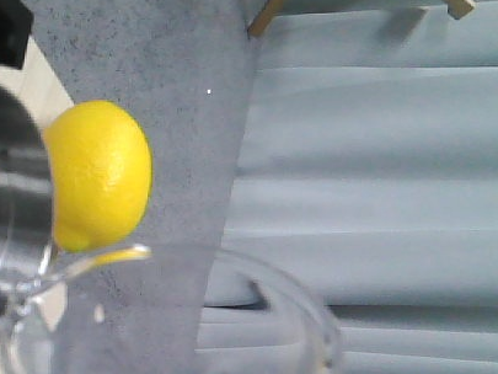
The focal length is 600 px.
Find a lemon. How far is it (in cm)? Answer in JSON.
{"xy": [97, 144], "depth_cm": 30.5}
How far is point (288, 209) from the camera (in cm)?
74.6
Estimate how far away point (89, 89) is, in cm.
43.0
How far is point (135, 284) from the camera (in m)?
0.094
